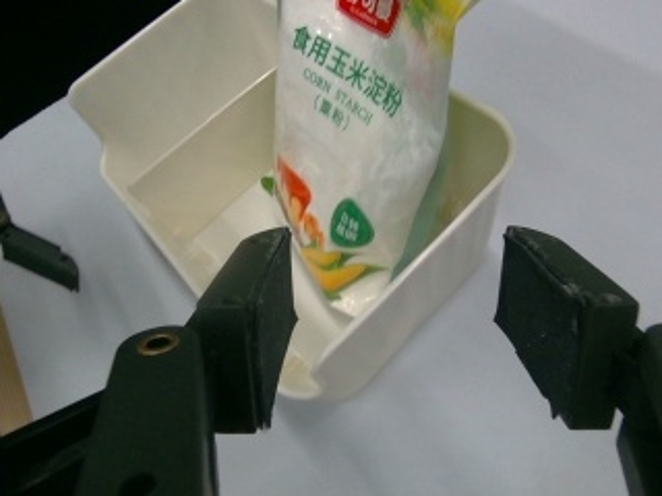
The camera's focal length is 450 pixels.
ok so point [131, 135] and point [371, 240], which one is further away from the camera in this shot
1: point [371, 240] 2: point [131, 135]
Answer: 2: point [131, 135]
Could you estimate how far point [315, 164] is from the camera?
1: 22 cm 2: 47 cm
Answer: 1: 22 cm
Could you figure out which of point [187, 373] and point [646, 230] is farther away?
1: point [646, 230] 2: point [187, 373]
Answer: 1: point [646, 230]
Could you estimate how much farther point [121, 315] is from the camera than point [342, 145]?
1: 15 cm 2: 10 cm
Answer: 2: 10 cm
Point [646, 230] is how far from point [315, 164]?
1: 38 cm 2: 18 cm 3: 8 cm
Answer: 2: 18 cm
